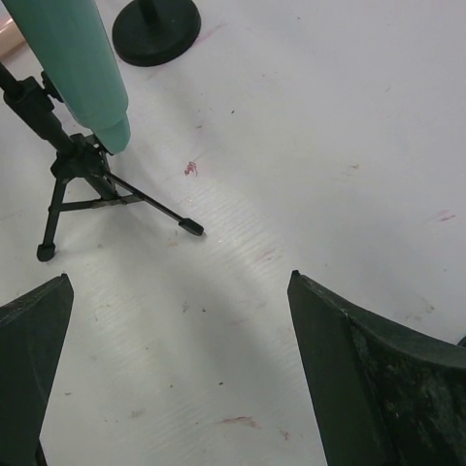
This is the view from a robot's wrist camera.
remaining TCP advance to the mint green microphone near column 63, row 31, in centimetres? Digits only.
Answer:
9.3
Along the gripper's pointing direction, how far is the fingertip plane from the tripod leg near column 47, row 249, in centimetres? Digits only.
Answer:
14.5
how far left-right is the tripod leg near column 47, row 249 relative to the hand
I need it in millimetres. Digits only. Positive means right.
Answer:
-135
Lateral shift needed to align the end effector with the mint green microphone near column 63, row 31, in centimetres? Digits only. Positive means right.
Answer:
-5.0
